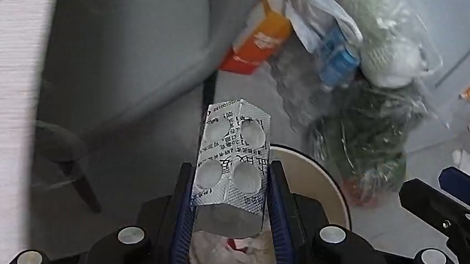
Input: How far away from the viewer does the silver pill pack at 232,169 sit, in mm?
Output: I'd estimate 110 millimeters.
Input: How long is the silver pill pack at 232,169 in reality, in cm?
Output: Best guess, 5 centimeters.
